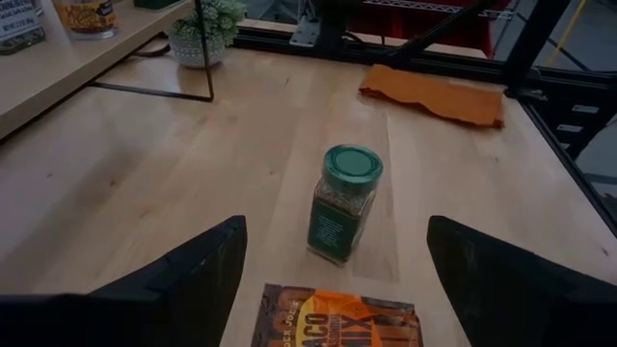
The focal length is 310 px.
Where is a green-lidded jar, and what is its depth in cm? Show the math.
Pixel: (342, 203)
Endpoints: (315, 193), (369, 211)
Span in pixels = √((369 − 315)² + (211 − 193)²) = 57 px
True span ≈ 4.4 cm
Depth = focal length × true span ÷ span in pixels = 310 × 4.4 ÷ 57 = 23.9 cm
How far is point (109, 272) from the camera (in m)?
0.266
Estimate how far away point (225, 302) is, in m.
0.087
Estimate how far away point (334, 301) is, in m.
0.254
